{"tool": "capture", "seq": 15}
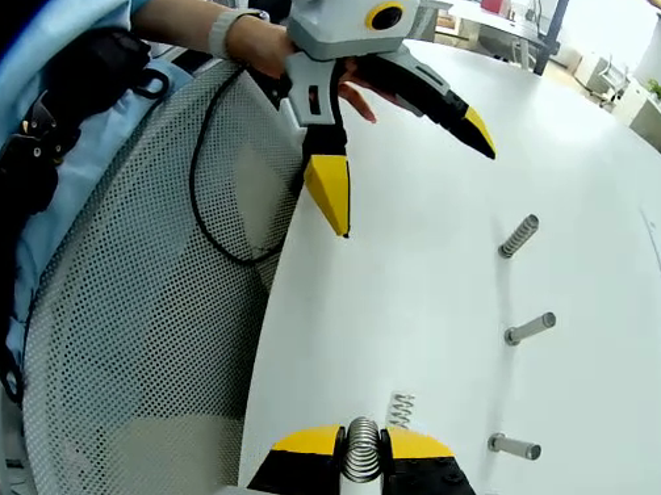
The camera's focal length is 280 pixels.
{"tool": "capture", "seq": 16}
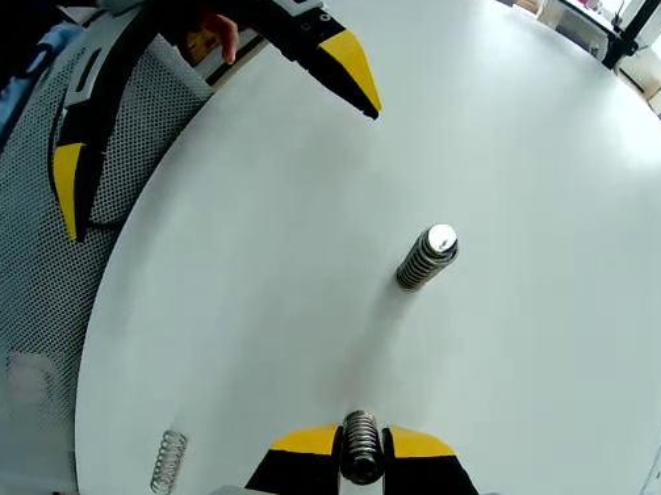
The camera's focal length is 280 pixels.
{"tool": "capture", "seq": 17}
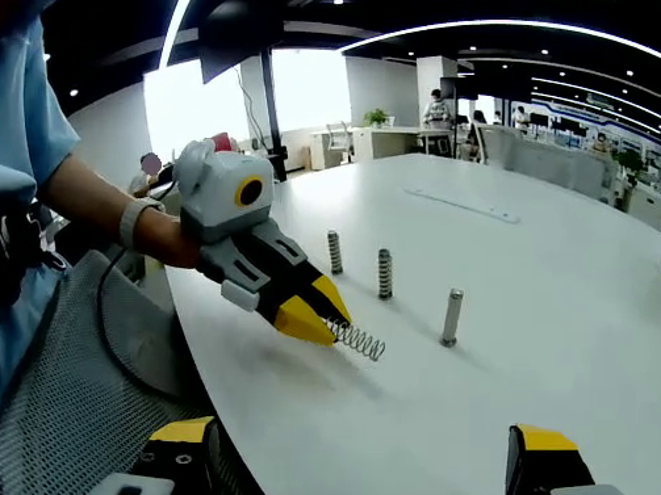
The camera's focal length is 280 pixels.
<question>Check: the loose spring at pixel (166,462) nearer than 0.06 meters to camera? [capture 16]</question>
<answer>No</answer>
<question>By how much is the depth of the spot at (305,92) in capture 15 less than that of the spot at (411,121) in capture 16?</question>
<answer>0.028 meters</answer>
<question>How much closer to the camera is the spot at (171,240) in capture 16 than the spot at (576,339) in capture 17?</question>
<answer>0.032 meters</answer>
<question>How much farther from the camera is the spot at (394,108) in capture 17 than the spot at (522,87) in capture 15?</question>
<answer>4.916 meters</answer>
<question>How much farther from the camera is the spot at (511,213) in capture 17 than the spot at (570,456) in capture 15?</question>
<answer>0.395 meters</answer>
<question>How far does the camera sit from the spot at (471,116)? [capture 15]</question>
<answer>0.192 meters</answer>
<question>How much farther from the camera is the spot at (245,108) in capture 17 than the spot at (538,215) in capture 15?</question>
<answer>3.739 meters</answer>
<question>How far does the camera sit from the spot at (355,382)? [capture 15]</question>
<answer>0.193 meters</answer>
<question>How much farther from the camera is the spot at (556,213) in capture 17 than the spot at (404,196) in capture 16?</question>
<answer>0.360 meters</answer>
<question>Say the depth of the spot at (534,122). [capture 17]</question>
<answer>3.635 meters</answer>
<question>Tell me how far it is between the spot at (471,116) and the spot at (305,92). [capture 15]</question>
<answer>0.134 meters</answer>
